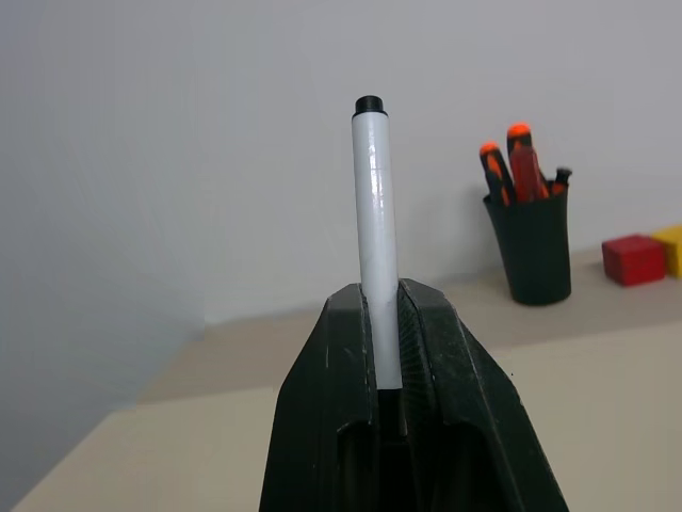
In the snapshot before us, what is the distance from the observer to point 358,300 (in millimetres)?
87

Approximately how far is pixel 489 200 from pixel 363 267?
0.388 m

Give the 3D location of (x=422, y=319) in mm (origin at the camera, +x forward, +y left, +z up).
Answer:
(74, -14, -11)

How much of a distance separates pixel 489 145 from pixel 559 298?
18.1 centimetres

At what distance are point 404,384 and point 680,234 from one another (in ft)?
1.577

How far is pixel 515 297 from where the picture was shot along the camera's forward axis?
461 mm

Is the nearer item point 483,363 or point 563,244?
point 483,363

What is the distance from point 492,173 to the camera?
42.1cm

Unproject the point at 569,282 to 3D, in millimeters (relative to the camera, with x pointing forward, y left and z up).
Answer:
(439, -241, -26)

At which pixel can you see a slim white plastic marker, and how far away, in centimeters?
[376, 235], 9.6 centimeters

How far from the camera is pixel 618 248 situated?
431 mm

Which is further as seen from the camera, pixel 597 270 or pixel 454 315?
pixel 597 270

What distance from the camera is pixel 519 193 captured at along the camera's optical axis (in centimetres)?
40.9

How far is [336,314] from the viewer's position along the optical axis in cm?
7.9

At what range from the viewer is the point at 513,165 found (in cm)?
40.5

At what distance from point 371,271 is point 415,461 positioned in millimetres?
41

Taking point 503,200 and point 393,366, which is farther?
point 503,200

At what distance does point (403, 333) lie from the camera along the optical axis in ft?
0.270
